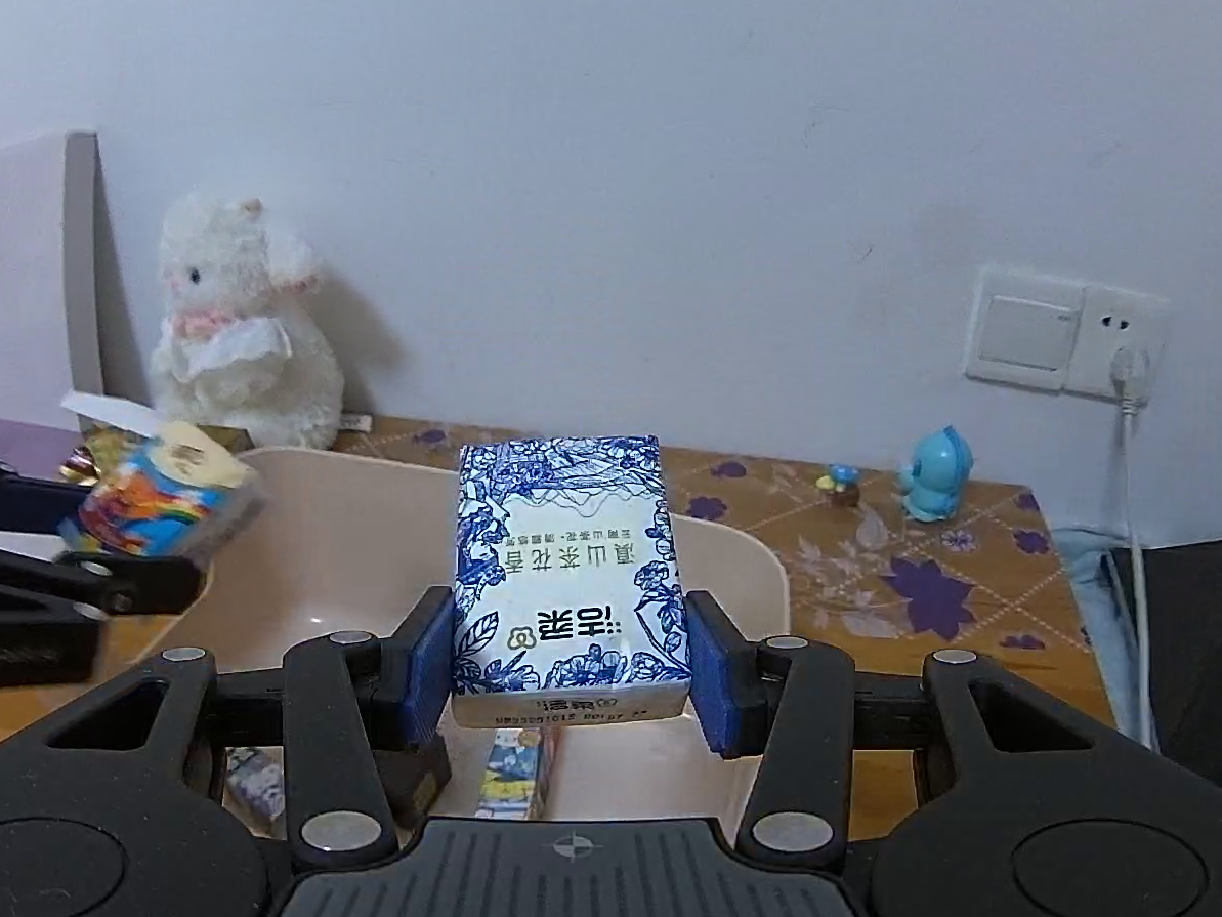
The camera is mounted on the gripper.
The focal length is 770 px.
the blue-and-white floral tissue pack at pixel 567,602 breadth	4.0 cm
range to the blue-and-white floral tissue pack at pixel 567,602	13.4 cm
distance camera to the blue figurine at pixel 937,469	49.9 cm
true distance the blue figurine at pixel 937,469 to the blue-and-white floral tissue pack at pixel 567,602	44.6 cm
